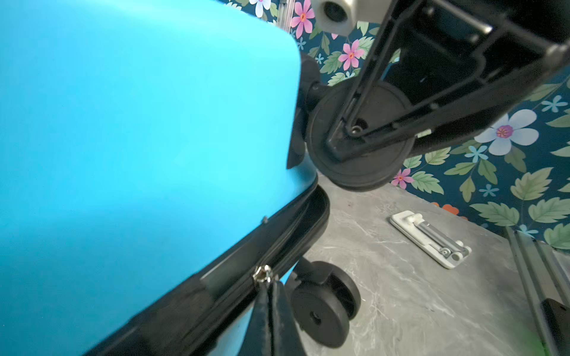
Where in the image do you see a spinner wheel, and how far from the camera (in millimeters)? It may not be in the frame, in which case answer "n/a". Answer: (322, 310), 169 mm
